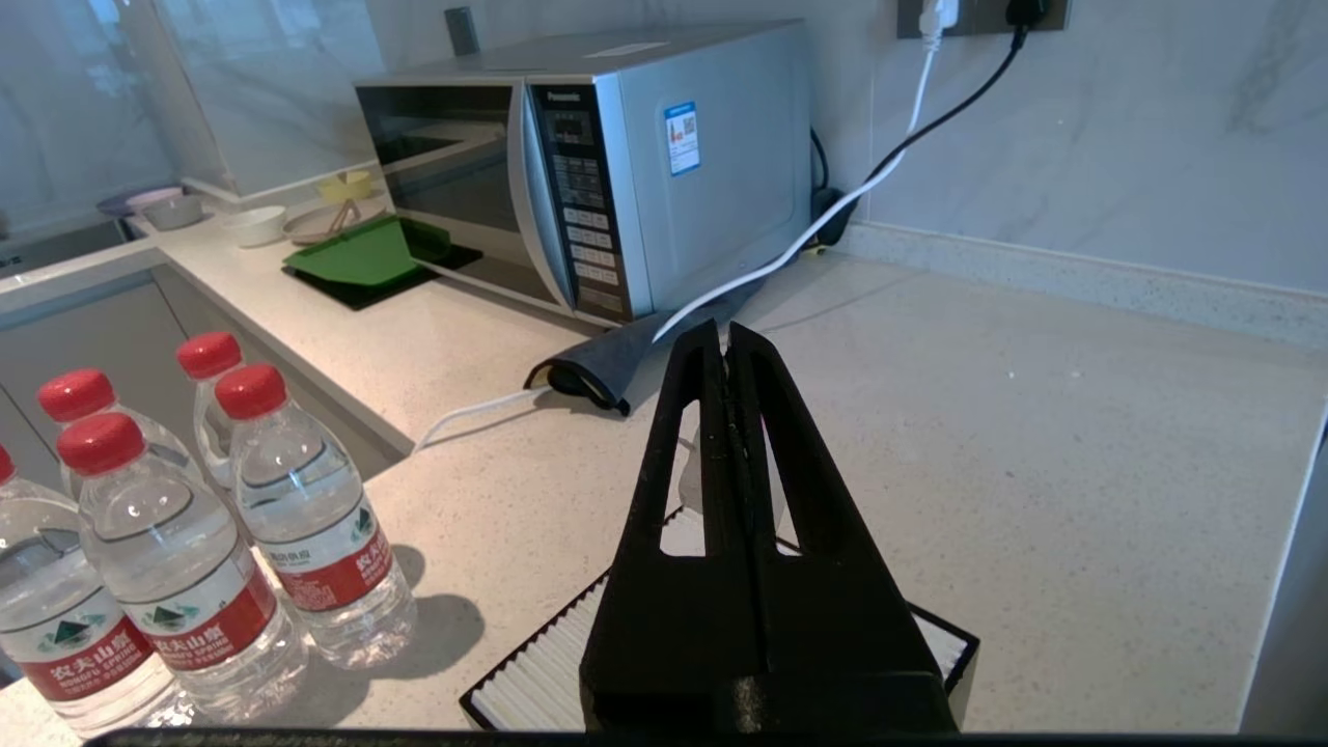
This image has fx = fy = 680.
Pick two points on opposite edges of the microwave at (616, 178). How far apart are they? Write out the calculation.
True size ≈ 53.4 cm
Edge pixels: (389, 194), (809, 165)
Size in the image = √((809 − 389)² + (194 − 165)²) = 421 px
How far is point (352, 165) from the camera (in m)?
1.429
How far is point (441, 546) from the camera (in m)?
0.511
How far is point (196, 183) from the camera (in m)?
1.463
